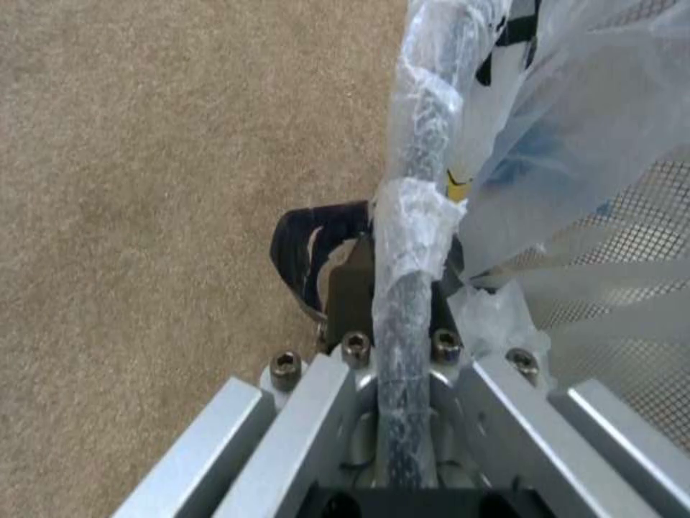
> Tell me how far into the scene the spot at pixel <133, 401> sits, measured from the camera.
A. 28.3 centimetres B. 56.3 centimetres
A
> How far do you reckon the spot at pixel <168, 221> is from the spot at pixel <68, 211>?
A. 8.2 centimetres B. 3.8 centimetres
A
> distance camera the spot at pixel <227, 368>
A. 17.6 centimetres B. 31.3 centimetres
B
> Find the distance between the spot at pixel <84, 165> and the camera.
A. 21.7 centimetres B. 31.9 centimetres
B
> How far back from the lens is the spot at pixel <165, 24>?
A. 17.2 centimetres B. 37.0 centimetres
B
> Quick check: how far is the spot at pixel <133, 401> from the spot at pixel <227, 368>?
A. 12.2 centimetres B. 7.5 centimetres
B
